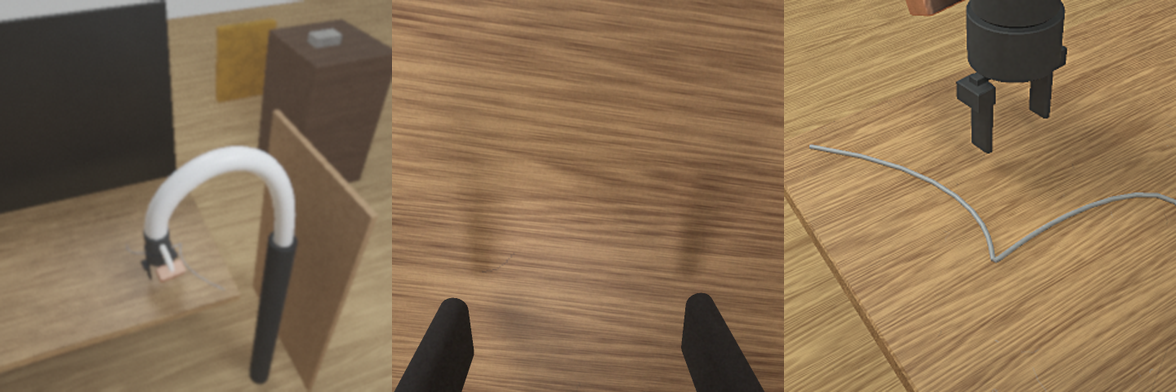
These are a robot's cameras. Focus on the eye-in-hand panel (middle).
[INFO] estimated depth of the spot at pixel 404,189: 12 centimetres
[INFO] the spot at pixel 572,342 distance from lens: 14 centimetres
[INFO] camera depth of the spot at pixel 746,310: 14 centimetres
[INFO] the spot at pixel 729,297 distance from viewpoint: 13 centimetres
[INFO] farther-by the spot at pixel 646,272 vs the spot at pixel 746,388: 5 centimetres
[INFO] measured depth of the spot at pixel 450,98: 11 centimetres
[INFO] the spot at pixel 404,189 to the spot at pixel 729,297 dist: 12 centimetres
[INFO] the spot at pixel 572,342 ↔ the spot at pixel 746,310 distance: 7 centimetres
